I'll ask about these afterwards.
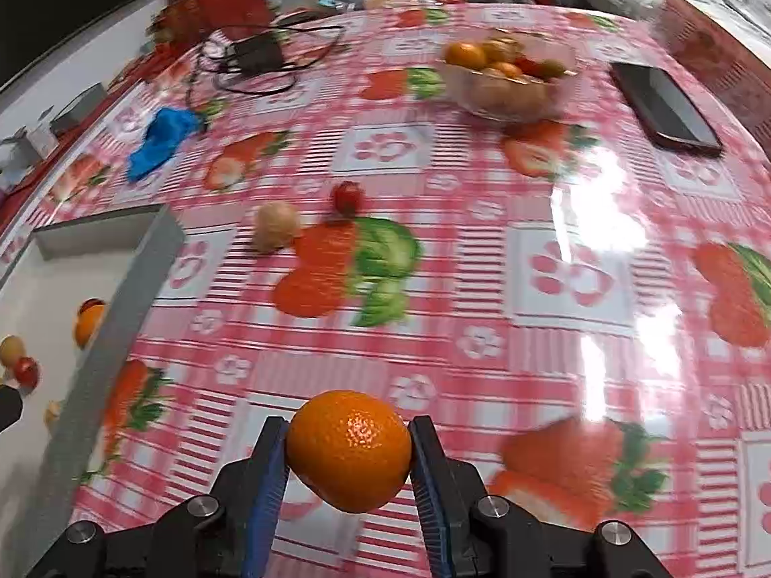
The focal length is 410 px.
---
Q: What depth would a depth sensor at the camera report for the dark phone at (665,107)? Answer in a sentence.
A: Its depth is about 9.8 inches.
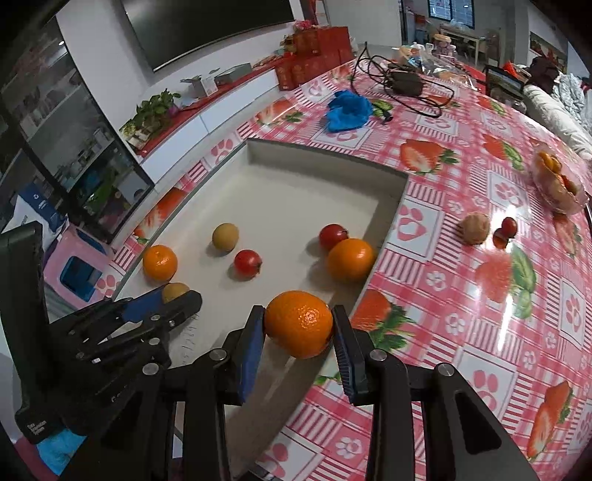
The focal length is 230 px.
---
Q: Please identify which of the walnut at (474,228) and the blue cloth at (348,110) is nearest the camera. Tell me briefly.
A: Looks like the walnut.
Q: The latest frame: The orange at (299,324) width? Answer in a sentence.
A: I'd put it at 1.4 inches.
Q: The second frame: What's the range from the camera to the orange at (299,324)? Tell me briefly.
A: Around 3.9 inches.
